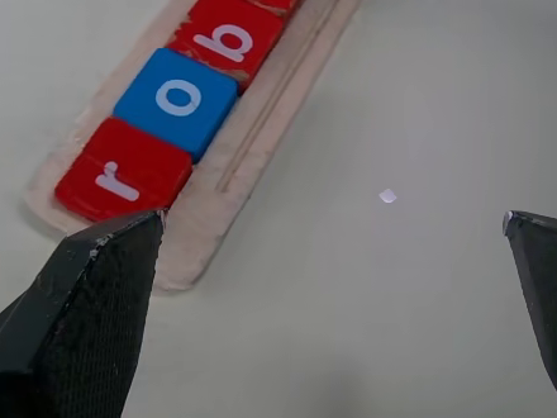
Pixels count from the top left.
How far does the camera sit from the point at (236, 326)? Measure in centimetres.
14.7 centimetres.
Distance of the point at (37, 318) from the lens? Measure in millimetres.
62 millimetres.
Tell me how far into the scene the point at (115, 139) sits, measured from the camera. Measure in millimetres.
154 millimetres.
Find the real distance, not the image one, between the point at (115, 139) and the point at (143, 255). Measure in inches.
2.9 inches.
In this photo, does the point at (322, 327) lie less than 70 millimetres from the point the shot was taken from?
No.
